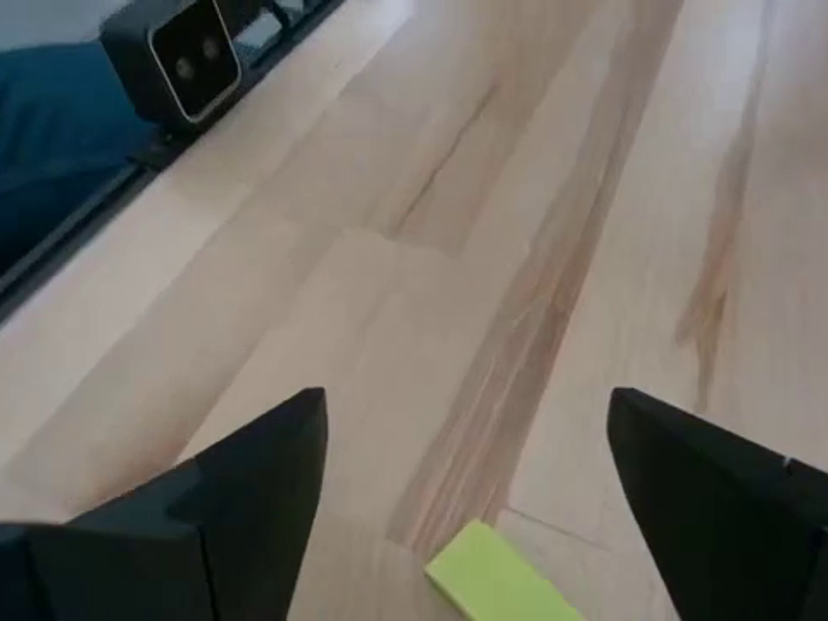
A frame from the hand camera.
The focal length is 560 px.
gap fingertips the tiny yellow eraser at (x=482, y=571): 5.8 centimeters
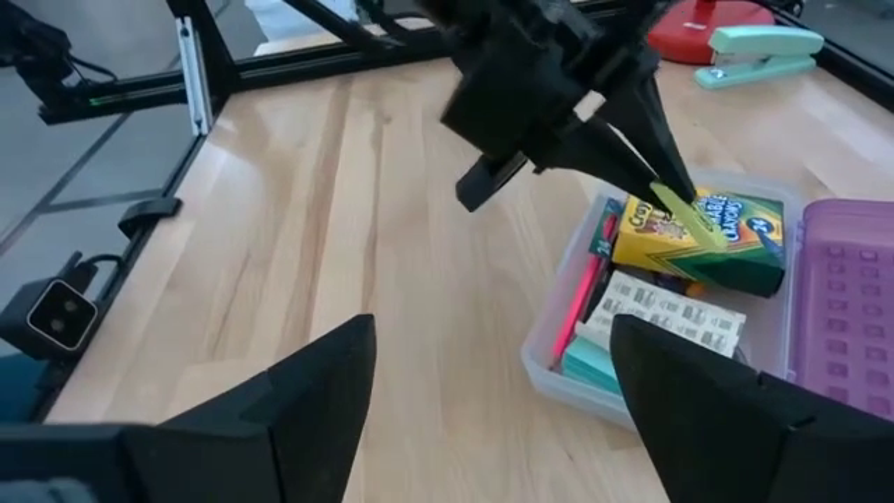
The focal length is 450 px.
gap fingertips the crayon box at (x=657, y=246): 22.5 centimeters
